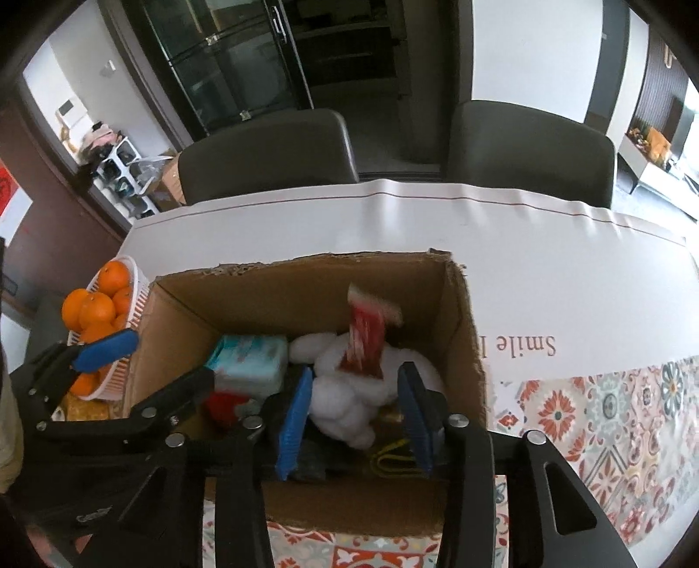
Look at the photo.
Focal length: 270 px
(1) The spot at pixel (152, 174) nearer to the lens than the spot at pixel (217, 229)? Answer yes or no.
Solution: no
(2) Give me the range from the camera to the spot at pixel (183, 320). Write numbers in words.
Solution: twenty-one centimetres
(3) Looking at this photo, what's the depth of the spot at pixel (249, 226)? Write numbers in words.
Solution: forty centimetres
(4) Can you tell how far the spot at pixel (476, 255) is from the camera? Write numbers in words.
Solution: thirty-one centimetres
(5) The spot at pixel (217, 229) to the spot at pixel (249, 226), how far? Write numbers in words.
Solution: seven centimetres
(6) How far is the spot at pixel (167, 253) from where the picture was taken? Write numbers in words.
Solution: forty-two centimetres
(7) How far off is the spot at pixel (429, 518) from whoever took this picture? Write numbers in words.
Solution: ten centimetres
